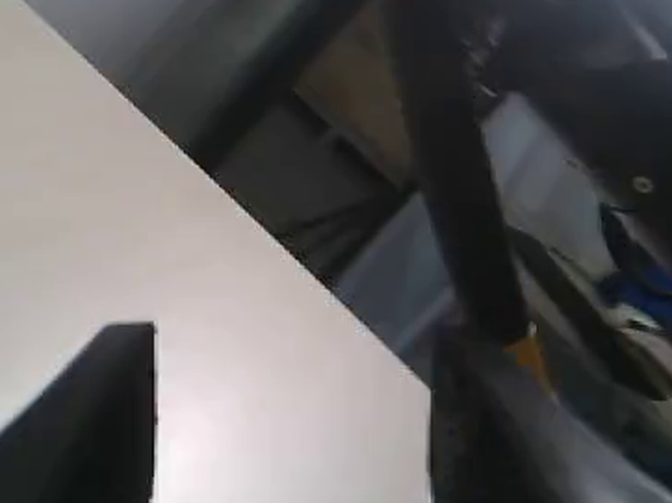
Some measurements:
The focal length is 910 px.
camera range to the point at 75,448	8.6 cm
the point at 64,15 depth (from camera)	111.2 cm
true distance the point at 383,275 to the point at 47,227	117.4 cm
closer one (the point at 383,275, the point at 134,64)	the point at 134,64
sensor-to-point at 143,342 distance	10.9 cm
